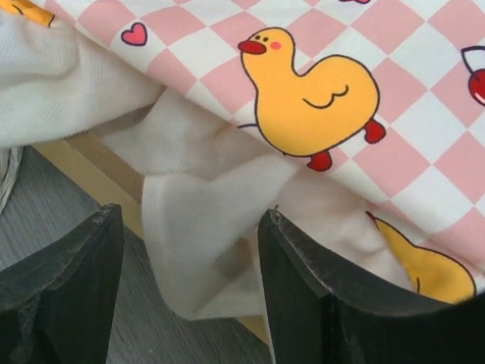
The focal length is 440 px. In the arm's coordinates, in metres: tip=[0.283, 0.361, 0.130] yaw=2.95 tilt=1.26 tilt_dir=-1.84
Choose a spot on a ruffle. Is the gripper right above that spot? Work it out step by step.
Ruffle: pixel (210, 222)
Spot straight below the gripper: (189, 219)
Error right in the image: about 0.005 m
Error up in the image: about -0.004 m
Image right, in the arm's axes = (cos(yaw), sin(yaw)) = (cos(2.95), sin(2.95)) = (-0.982, 0.190)
Image up, in the arm's axes = (-sin(yaw), cos(yaw)) = (-0.190, -0.982)
Move = error right * image right + error up * image up = 0.005 * (-0.982, 0.190) + (-0.004) * (-0.190, -0.982) = (-0.004, 0.005) m
Goal = tip + move = (0.283, 0.361) + (-0.004, 0.005) = (0.279, 0.366) m
Length of the move = sqrt((-0.004)^2 + 0.005^2) = 0.006 m
Lined up (within 0.02 m)? 0.006 < 0.02, so yes
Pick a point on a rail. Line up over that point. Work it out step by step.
Rail: pixel (99, 171)
Spot straight below the gripper: (189, 219)
Error right in the image: about -0.030 m
Error up in the image: about 0.020 m
Image right, in the arm's axes = (cos(yaw), sin(yaw)) = (cos(2.95), sin(2.95)) = (-0.982, 0.190)
Image up, in the arm's axes = (-sin(yaw), cos(yaw)) = (-0.190, -0.982)
Move = error right * image right + error up * image up = -0.030 * (-0.982, 0.190) + 0.020 * (-0.190, -0.982) = (0.026, -0.025) m
Goal = tip + move = (0.283, 0.361) + (0.026, -0.025) = (0.309, 0.336) m
Length of the move = sqrt(0.026^2 + (-0.025)^2) = 0.036 m
Lined up before the move (within 0.02 m)? 0.036 >= 0.02, so no
